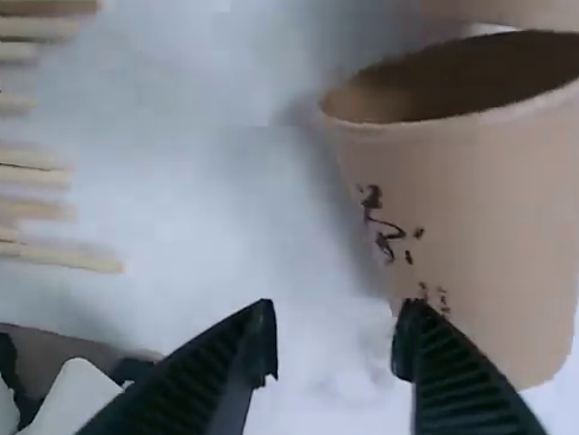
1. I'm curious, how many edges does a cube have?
A cube has twelve edges.
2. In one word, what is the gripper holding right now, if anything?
Nothing
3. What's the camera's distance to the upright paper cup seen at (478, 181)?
Approx. 12.7 cm.
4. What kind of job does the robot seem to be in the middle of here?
Possibly reaching for an object
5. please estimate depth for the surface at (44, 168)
Approx. 17.7 cm.
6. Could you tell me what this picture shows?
Two dark ridged gripper fingers are open over a pale surface, with a tan cup bearing dark handwritten marks on the right and several thin wooden sticks on the left.
